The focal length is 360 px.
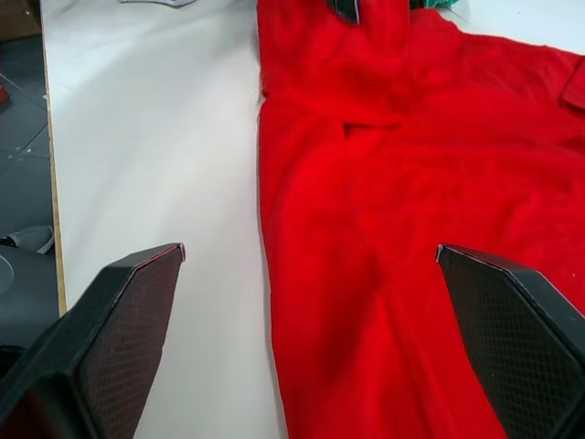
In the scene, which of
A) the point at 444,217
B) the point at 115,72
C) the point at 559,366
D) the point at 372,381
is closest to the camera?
the point at 559,366

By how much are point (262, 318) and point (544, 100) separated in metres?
0.276

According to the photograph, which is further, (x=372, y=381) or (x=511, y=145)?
(x=511, y=145)

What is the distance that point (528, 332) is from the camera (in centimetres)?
6.4

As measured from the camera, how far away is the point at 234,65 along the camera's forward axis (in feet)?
0.974

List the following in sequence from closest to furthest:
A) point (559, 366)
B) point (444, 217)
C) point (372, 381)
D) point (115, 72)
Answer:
point (559, 366) → point (372, 381) → point (444, 217) → point (115, 72)

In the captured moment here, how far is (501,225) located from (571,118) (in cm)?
13.5

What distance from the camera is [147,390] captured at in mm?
76

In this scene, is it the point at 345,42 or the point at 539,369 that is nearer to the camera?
the point at 539,369

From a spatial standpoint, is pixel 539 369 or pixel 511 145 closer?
pixel 539 369

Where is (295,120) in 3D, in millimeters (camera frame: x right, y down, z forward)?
(2, -67, 251)

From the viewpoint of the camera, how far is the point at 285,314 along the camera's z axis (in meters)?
0.167

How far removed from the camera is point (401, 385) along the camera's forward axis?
14.8 cm

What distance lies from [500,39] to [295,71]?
208 mm

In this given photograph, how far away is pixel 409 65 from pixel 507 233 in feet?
0.523

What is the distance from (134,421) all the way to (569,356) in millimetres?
78

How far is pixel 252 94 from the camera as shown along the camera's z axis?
0.899 feet

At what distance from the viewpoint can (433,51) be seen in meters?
0.310

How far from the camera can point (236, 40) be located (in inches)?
12.57

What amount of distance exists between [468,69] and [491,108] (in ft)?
0.169

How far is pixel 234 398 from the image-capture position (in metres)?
0.148

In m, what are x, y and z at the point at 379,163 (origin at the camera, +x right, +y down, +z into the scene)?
(0.056, -0.035, 0.232)

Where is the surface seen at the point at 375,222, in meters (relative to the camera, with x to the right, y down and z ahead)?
(0.047, 0.003, 0.202)
